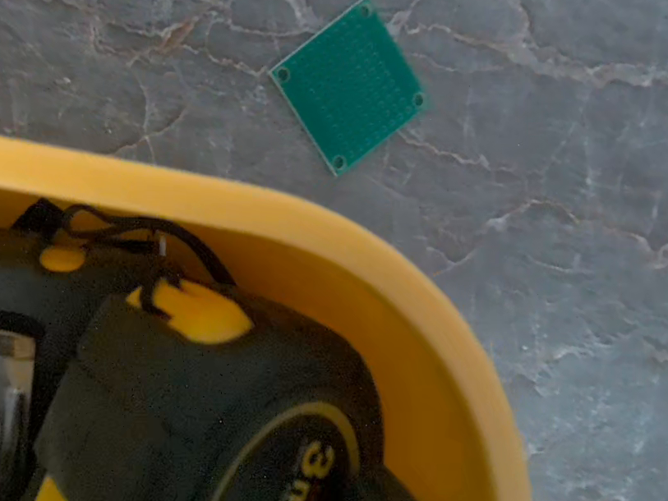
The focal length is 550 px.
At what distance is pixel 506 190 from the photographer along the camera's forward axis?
16.6cm

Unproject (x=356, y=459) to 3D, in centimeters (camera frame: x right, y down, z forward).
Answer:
(0.2, 2.8, 8.6)

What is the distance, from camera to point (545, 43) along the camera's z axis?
0.540ft

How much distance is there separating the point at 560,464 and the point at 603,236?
0.060 meters

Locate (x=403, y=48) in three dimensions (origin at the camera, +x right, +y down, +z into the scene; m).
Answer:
(0.016, -0.048, 0.150)

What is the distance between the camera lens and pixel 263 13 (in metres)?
0.135

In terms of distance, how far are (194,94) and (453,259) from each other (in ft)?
0.261

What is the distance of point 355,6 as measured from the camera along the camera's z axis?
14.4 cm

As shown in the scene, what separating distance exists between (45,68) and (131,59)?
0.070 ft

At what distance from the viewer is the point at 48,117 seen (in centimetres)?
11.9

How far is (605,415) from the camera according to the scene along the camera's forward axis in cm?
18.6

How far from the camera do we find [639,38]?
0.174m

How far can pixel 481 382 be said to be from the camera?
0.086 meters

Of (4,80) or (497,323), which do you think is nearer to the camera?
(4,80)

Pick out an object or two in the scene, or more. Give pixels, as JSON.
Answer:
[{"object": "tape measure", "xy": [239, 410]}]

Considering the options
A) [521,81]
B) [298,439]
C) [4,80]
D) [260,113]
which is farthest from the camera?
[521,81]

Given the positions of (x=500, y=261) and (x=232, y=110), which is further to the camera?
(x=500, y=261)

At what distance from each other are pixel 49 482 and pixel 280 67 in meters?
0.103
